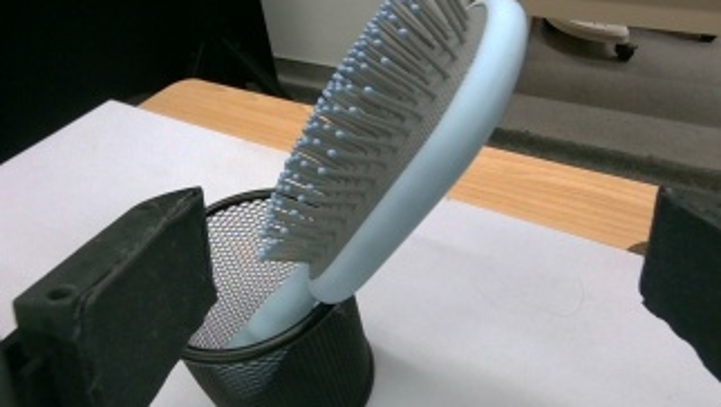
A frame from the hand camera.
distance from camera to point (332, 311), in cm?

19.0 cm

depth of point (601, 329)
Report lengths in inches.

10.5 in

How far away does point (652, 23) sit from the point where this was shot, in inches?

44.7 in

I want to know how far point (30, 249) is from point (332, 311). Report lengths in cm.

30.4 cm

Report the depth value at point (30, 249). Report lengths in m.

0.380 m

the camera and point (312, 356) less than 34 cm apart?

yep

